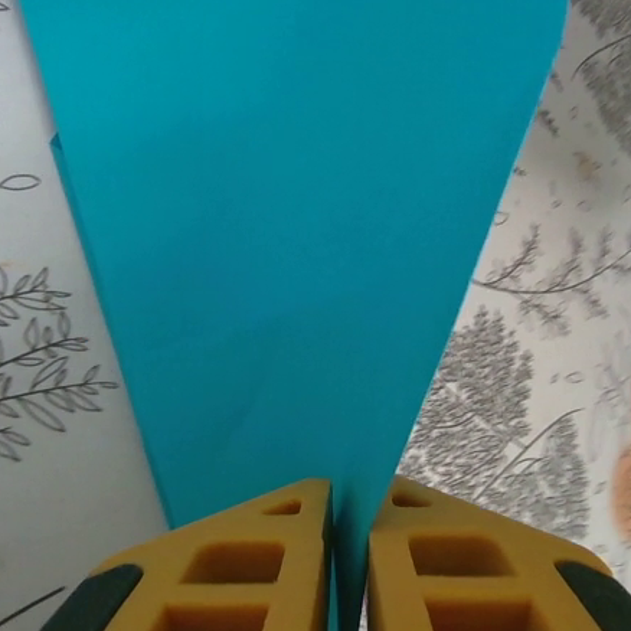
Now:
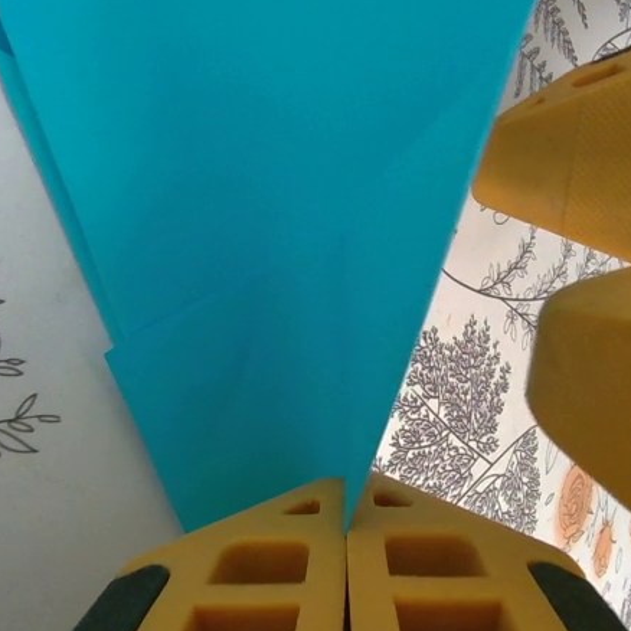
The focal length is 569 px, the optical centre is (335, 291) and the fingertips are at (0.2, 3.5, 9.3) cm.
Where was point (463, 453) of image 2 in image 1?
[492, 434]
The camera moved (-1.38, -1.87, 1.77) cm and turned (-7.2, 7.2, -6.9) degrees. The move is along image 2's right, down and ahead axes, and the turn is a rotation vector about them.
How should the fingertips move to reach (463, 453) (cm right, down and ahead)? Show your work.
In image 1: (492, 434)
Lens distortion: small
Without the rotation = (492, 434) rotated by (7.2, -7.2, 6.9) degrees = (401, 370)
Shift in y = 370 − 453 = -83 px
Pixels from centre = 370 − 291 = 79 px
Depth = (focal length × move down − pixels from centre × move ahead) / shift = (569 × (-1.87) − 79 × 1.77) / (-83) = (-1064.03 − 139.83) / (-83) = -1203.86 / (-83) = 14.5 cm
Right of the camera = (x − centre x) × depth / focal length = (463 − 335) × 14.5 / 569 = 3.3 cm
Down from the camera = (y − centre y) × depth / focal length = (453 − 291) × 14.5 / 569 = 4.1 cm
Offset = (right, down, depth) − fingertips = (3.3, 4.1, 14.5) − (0.2, 3.5, 9.3) = (3.1, 0.6, 5.2) cm
Would the fingertips close on that exact spot? no
